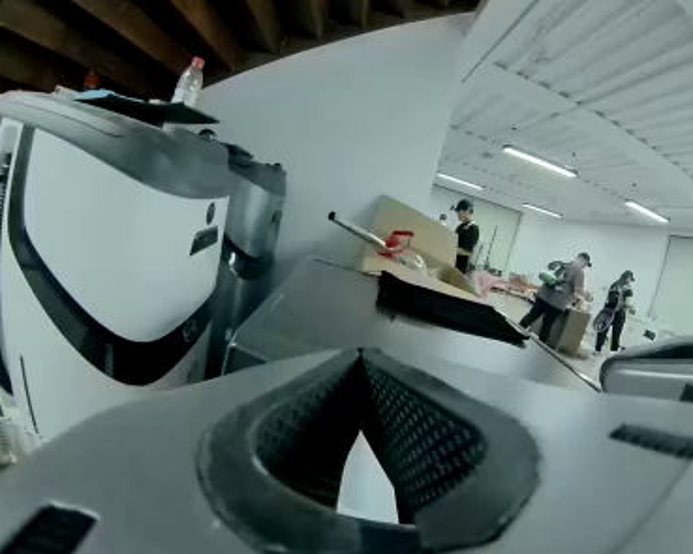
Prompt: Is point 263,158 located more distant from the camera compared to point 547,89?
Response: no

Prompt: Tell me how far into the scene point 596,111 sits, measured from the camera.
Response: around 6.1 ft

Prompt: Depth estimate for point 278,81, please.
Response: around 4.5 ft

